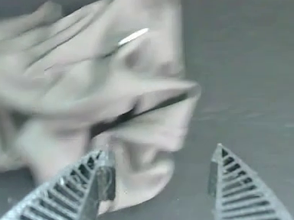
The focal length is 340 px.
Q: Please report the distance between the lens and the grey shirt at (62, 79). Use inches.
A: Roughly 9.9 in.
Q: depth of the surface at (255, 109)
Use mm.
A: The camera is 301 mm from the surface at (255, 109).
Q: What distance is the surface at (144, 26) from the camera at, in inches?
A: Close to 11.2 in.
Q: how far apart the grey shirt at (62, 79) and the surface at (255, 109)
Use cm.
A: It comes to 16.5 cm.
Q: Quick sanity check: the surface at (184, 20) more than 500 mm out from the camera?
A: no
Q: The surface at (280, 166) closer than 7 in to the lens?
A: no
